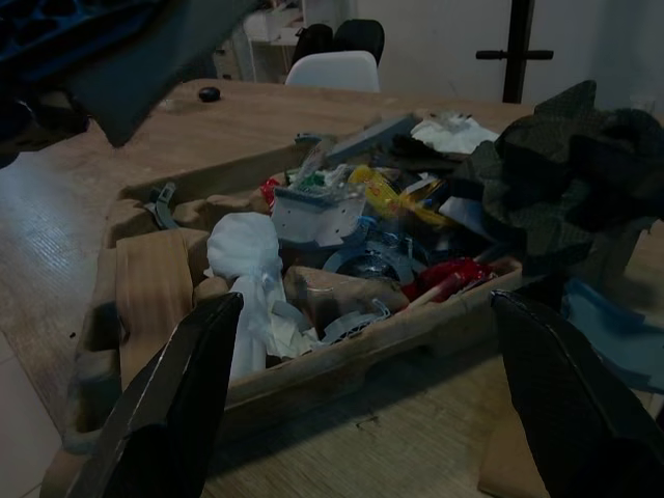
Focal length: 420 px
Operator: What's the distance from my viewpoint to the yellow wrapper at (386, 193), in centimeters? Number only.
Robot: 27.4
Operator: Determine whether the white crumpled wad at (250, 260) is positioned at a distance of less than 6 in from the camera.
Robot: No
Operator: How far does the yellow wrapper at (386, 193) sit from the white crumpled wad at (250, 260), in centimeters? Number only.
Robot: 10.0
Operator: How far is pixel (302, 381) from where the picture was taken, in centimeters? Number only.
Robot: 16.8
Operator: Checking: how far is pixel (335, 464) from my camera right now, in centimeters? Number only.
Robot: 17.2
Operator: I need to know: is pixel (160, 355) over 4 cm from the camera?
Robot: Yes
